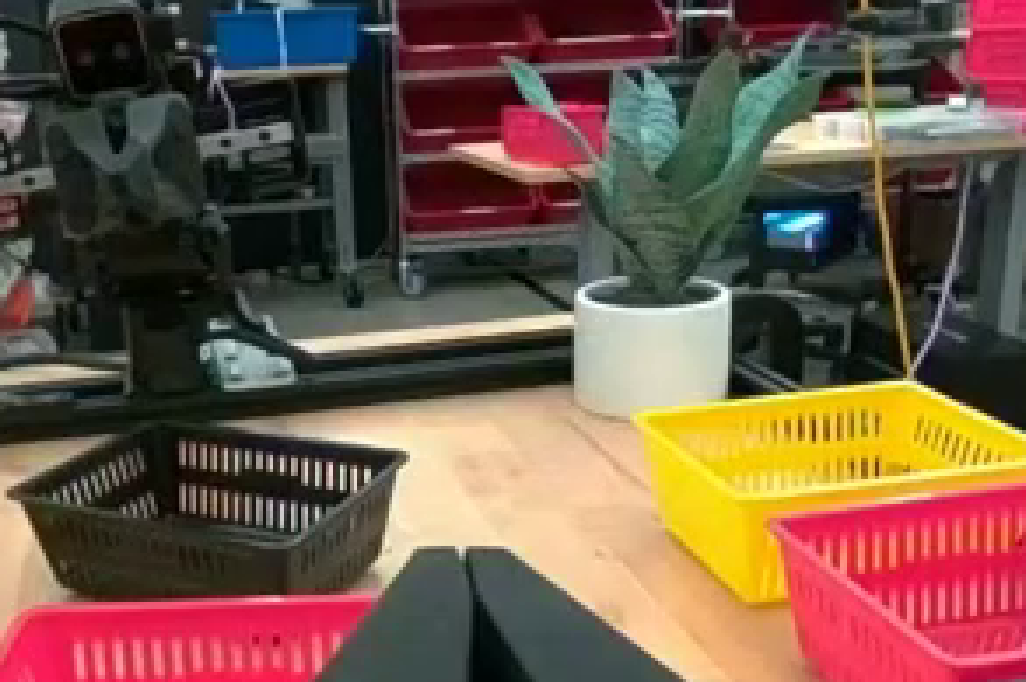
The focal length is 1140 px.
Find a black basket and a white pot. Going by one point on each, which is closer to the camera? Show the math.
Black basket: at (208, 543), depth ≈ 46.4 cm
White pot: at (649, 351), depth ≈ 68.9 cm
Depths: 46.4 < 68.9
Closer to the camera: black basket
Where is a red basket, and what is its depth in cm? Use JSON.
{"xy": [985, 585], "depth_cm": 44.7}
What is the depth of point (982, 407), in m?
2.780
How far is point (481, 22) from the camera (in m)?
4.270
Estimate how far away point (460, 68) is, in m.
4.251
